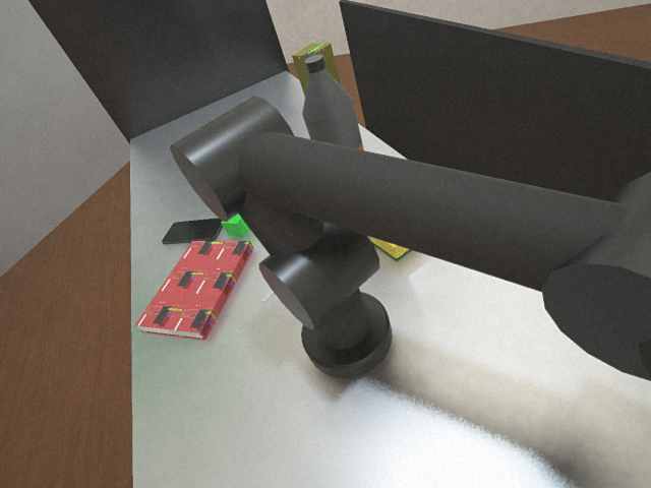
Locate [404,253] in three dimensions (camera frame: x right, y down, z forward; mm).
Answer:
(139, 17, 661)

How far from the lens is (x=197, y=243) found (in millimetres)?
820

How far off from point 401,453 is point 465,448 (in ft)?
0.242

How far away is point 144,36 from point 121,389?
4.779 ft

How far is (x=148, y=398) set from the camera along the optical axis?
0.600 metres

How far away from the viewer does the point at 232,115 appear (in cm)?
41.0

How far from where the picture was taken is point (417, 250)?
12.86 inches

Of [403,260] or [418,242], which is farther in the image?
[403,260]

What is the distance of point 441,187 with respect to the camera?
298 millimetres

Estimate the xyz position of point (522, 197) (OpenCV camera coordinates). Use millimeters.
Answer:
(145, -34, 276)

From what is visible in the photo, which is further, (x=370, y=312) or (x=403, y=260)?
(x=403, y=260)

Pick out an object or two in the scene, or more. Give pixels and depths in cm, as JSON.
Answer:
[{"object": "book", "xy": [196, 289], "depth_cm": 71.6}, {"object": "phone", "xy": [193, 231], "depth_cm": 88.3}]

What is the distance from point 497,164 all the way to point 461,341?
70.6 centimetres

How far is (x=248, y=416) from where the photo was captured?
53.2 cm

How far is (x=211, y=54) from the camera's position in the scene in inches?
55.23

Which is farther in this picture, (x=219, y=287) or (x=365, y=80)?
(x=365, y=80)

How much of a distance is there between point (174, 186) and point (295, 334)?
2.264ft

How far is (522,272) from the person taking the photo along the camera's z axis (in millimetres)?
276
